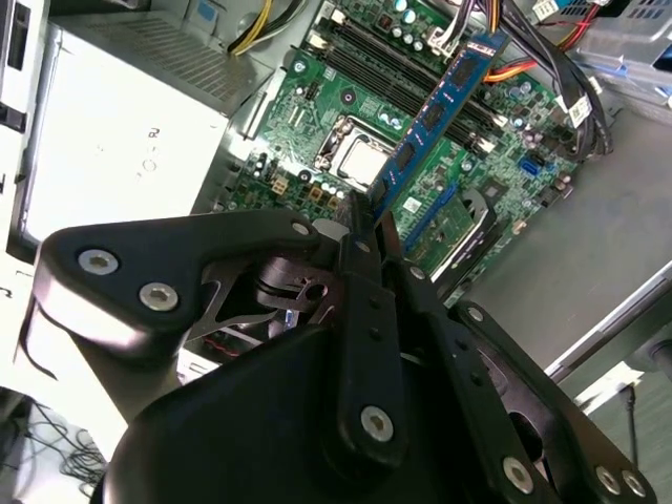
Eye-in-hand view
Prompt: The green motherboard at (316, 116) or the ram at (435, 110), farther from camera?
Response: the green motherboard

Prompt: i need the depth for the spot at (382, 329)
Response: 8.7 cm

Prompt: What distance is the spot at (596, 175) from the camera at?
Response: 32.4 cm

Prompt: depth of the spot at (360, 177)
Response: 34.9 cm

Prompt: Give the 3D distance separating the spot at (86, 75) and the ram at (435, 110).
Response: 15.3 cm

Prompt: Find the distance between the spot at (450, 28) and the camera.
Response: 26.4 cm

